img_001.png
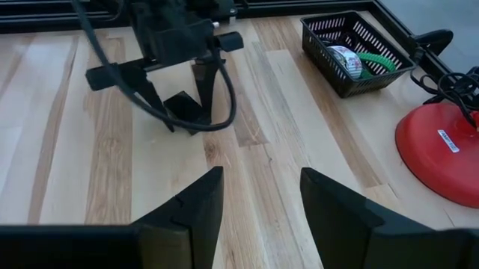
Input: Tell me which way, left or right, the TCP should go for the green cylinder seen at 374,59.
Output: The answer is right.
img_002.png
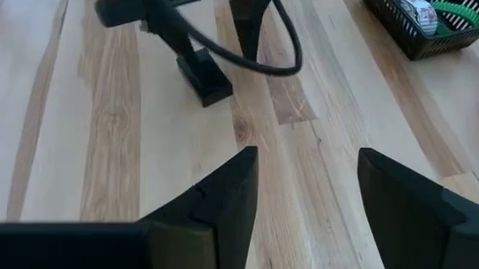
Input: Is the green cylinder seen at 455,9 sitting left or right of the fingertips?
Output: My answer: right.
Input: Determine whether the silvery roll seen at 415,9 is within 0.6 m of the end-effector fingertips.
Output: yes
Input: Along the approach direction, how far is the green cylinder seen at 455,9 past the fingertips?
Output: About 0.288 m along the axis.
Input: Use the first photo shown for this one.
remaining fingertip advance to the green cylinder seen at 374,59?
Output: The green cylinder seen at 374,59 is 0.286 m ahead.
